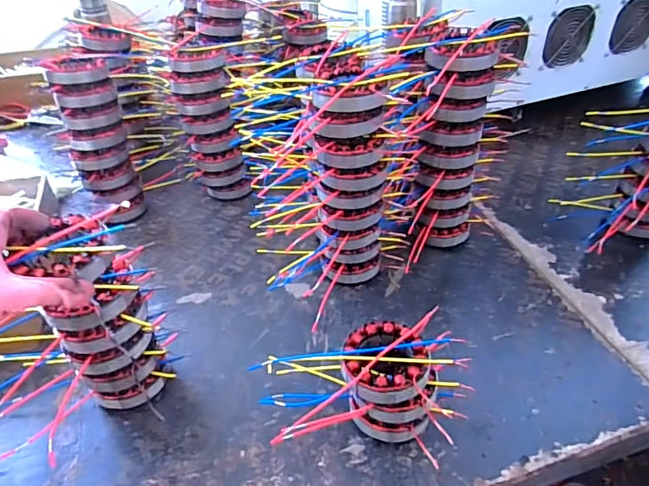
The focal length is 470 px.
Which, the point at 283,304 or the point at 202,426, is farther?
the point at 283,304

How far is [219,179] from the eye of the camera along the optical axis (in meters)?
0.83

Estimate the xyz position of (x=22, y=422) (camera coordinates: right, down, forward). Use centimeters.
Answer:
(-33.1, 19.7, 51.9)

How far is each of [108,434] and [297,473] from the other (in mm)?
212

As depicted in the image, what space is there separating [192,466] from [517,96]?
0.90 meters

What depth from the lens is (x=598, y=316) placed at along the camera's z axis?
606 millimetres

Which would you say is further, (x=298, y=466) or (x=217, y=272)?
(x=217, y=272)

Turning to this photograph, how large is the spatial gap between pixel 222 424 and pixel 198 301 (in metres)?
0.20

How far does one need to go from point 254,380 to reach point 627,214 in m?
0.57

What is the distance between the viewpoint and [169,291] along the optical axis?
68.8 centimetres

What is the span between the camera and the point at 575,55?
3.164ft

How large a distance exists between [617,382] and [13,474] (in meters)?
0.65

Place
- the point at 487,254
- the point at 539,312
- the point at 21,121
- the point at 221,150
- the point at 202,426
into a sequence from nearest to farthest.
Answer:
the point at 202,426 → the point at 539,312 → the point at 487,254 → the point at 221,150 → the point at 21,121

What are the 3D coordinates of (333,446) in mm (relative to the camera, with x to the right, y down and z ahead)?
(9, 211, 490)

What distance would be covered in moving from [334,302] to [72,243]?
34.3 centimetres

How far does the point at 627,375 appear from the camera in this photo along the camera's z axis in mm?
537

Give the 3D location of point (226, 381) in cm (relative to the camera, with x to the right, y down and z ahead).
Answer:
(-11.6, 16.3, 55.7)

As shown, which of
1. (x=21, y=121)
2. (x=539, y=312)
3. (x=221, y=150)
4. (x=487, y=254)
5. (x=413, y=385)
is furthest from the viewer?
(x=21, y=121)

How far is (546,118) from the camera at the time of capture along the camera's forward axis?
3.519ft

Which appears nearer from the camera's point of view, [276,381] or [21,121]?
[276,381]

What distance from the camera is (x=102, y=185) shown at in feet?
2.52

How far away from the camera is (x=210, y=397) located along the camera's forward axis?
0.54 meters

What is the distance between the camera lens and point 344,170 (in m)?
0.56
